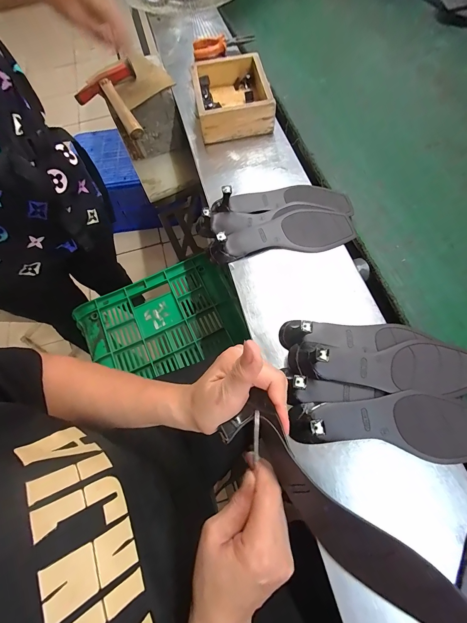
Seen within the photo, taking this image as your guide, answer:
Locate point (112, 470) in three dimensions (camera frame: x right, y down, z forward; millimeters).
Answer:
(-94, 124, 222)

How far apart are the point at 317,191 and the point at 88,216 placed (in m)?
0.452

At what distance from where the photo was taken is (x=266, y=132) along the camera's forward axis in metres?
0.600

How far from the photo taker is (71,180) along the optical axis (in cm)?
54.0

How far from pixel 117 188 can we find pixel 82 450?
55.93 inches

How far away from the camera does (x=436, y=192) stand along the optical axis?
1.748 ft

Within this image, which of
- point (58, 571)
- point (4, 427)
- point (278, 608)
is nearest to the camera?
point (58, 571)

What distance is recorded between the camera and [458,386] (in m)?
0.379

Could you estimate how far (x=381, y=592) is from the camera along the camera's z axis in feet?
0.777

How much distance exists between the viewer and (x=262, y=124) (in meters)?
0.586

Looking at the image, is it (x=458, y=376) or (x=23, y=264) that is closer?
(x=458, y=376)

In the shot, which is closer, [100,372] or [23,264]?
[100,372]

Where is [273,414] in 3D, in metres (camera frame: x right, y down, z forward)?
(0.034, 0.086, 0.238)

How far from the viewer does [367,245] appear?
0.500 metres

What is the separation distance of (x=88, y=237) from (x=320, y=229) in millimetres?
453

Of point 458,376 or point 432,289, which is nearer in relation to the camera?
point 458,376

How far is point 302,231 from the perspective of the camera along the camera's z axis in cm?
49.4

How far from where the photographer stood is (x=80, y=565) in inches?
7.05

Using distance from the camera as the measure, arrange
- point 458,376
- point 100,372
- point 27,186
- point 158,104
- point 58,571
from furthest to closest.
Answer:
point 158,104
point 27,186
point 458,376
point 100,372
point 58,571

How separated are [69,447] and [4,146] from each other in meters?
0.478

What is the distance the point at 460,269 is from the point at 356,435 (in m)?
0.337

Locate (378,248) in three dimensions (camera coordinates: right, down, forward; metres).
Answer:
(0.252, -0.109, 0.496)

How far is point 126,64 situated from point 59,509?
852mm
